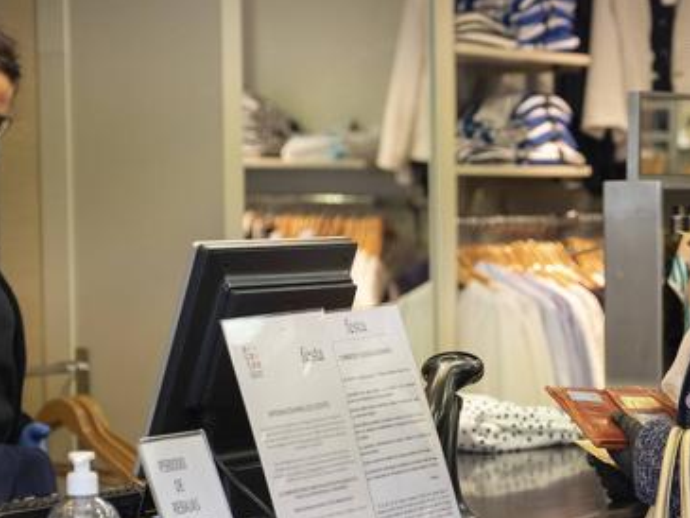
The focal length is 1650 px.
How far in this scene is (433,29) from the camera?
16.8ft

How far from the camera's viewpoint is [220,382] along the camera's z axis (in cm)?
253

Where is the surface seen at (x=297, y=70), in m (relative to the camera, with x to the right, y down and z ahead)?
(-0.14, -0.55, 4.88)

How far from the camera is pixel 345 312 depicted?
2.55m

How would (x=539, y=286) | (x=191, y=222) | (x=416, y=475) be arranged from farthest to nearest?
(x=539, y=286), (x=191, y=222), (x=416, y=475)

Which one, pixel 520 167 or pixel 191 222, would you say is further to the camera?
pixel 520 167

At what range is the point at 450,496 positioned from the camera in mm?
2581

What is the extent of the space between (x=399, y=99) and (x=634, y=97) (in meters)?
1.52

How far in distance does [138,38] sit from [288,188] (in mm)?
648

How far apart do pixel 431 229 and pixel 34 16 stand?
4.50 feet

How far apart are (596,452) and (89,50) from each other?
2.16 m

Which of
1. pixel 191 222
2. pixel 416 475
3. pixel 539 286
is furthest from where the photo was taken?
pixel 539 286

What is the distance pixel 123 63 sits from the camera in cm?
455

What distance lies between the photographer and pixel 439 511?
2.55m

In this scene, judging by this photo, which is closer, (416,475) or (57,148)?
(416,475)

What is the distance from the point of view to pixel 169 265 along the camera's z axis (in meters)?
4.54

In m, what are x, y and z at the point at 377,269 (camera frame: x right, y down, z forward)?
(0.10, 0.03, 5.13)

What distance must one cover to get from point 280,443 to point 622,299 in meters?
1.45

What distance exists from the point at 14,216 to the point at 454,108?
143cm

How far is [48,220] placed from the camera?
15.3ft

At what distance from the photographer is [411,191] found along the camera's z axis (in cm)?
519

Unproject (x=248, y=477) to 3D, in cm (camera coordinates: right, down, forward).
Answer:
(-15, 34, 260)
